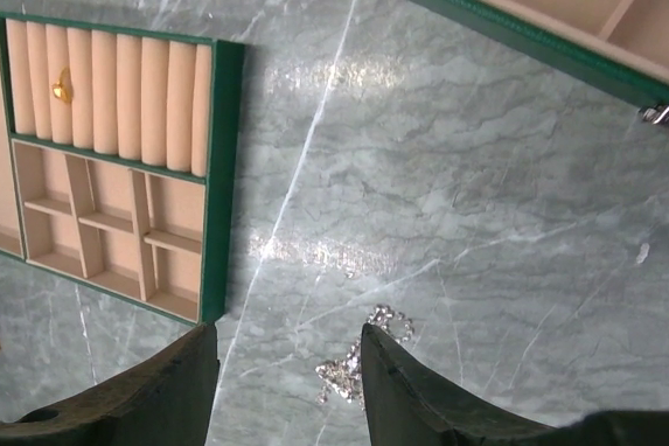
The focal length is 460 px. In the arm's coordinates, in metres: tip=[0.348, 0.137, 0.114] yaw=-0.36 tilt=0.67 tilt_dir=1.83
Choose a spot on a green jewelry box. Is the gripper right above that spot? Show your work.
Green jewelry box: at (91, 134)
Going straight down, the gripper lands at: (377, 253)
Offset right in the image ≈ -0.163 m
Offset up in the image ≈ 0.057 m
Image right, in the arm's axes = (cos(yaw), sin(yaw)) = (cos(-0.36), sin(-0.36)) = (0.936, -0.352)
Image up, in the arm's axes = (-sin(yaw), cos(yaw)) = (0.352, 0.936)
Move = offset right * image right + offset up * image up = -0.163 * (0.936, -0.352) + 0.057 * (0.352, 0.936) = (-0.133, 0.111) m
New position = tip + move = (0.348, 0.137) + (-0.133, 0.111) = (0.215, 0.248) m
Length of the move = sqrt((-0.133)^2 + 0.111^2) = 0.173 m
Lined up (within 0.02 m)? 0.173 >= 0.02, so no
